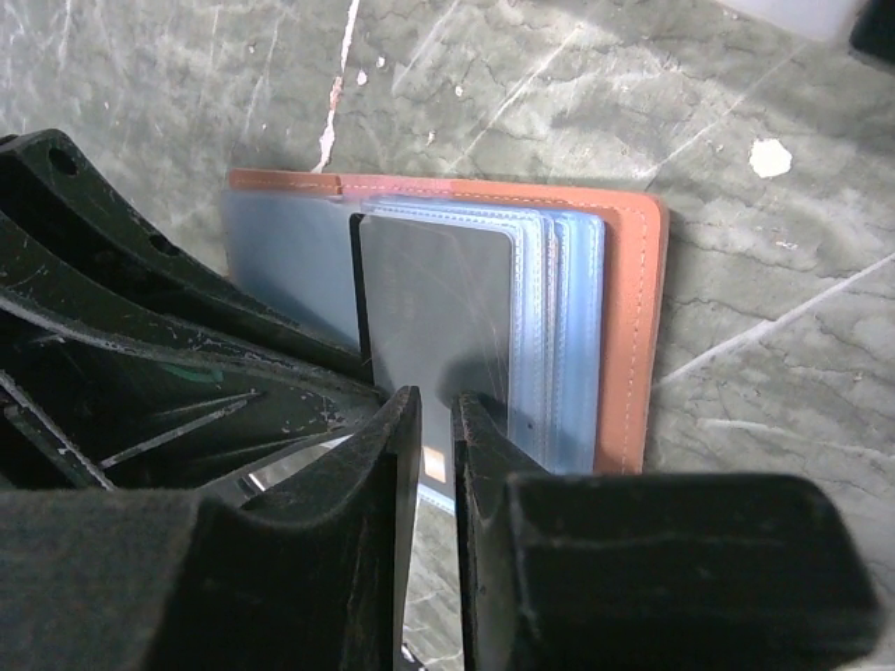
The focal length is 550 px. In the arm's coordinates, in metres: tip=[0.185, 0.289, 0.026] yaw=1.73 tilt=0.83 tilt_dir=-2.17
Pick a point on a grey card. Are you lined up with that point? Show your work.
Grey card: pixel (437, 297)
Going straight down, the gripper lands at: (458, 387)
Offset right in the picture ≈ -0.007 m
Offset up in the picture ≈ 0.024 m
Picture right, in the arm's axes = (cos(yaw), sin(yaw)) = (cos(1.73), sin(1.73)) = (-0.159, 0.987)
Picture up, in the arm's axes = (-sin(yaw), cos(yaw)) = (-0.987, -0.159)
Move = offset right × picture right + offset up × picture up = -0.007 × (-0.159, 0.987) + 0.024 × (-0.987, -0.159) = (-0.023, -0.011) m
Goal = tip + move = (0.185, 0.289) + (-0.023, -0.011) = (0.162, 0.278) m
Distance to move = √((-0.023)² + (-0.011)²) = 0.025 m
Lined up (within 0.02 m)? 0.025 ≥ 0.02, so no
